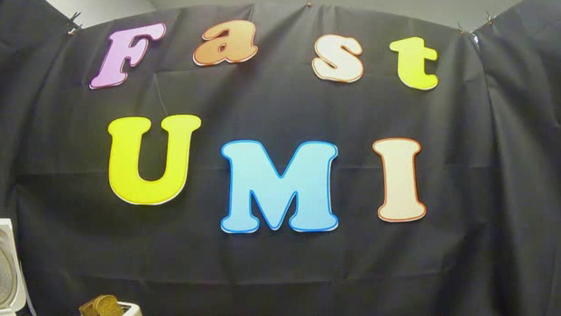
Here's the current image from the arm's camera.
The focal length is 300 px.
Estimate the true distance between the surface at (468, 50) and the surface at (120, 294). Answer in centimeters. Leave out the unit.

173.3

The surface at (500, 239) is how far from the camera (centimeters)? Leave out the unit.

65.4

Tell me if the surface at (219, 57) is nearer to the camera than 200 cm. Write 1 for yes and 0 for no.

1

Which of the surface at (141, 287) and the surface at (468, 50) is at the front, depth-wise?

surface at (141, 287)

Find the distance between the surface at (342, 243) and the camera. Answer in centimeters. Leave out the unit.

80.5

